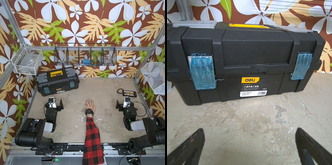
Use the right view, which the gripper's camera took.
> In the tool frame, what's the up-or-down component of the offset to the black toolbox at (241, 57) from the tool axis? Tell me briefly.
Roughly 3.8 centimetres up.
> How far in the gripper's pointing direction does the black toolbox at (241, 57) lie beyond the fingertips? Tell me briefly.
Looks like 14.7 centimetres.
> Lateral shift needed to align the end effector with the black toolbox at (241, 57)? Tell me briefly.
Close to 2.2 centimetres to the left.
